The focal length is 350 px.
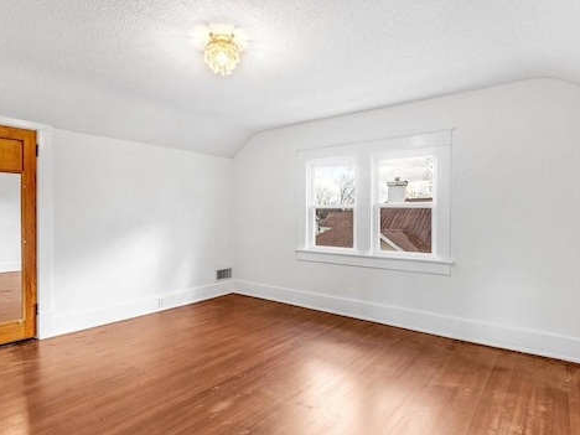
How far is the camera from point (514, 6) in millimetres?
2385

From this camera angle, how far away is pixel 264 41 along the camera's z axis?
281 centimetres

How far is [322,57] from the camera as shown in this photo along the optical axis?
3140 millimetres

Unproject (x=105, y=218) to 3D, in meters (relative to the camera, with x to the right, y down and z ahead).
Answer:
(-2.44, 0.02, 4.49)

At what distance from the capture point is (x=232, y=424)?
2.29 metres

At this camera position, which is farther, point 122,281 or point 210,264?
point 210,264

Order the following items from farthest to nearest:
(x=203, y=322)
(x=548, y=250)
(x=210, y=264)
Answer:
(x=210, y=264) > (x=203, y=322) > (x=548, y=250)

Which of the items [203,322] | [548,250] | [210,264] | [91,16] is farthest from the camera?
[210,264]

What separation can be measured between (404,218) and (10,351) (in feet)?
15.5

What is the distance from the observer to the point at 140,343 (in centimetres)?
372

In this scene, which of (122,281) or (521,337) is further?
(122,281)

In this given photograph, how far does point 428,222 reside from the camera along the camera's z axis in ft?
14.6

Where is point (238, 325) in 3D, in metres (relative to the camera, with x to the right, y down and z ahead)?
(-0.67, 1.39, 4.44)

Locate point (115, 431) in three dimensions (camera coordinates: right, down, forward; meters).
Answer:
(-1.13, 1.39, 2.15)

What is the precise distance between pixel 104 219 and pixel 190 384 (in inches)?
105

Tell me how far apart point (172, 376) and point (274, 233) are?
3.14 meters

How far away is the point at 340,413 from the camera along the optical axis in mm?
2482

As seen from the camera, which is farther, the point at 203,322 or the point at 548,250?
the point at 203,322

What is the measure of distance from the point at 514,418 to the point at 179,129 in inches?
188

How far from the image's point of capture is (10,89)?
3288mm

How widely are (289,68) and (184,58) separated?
0.95 m

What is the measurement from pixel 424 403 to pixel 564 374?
58.7 inches

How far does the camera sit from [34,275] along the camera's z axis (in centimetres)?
379
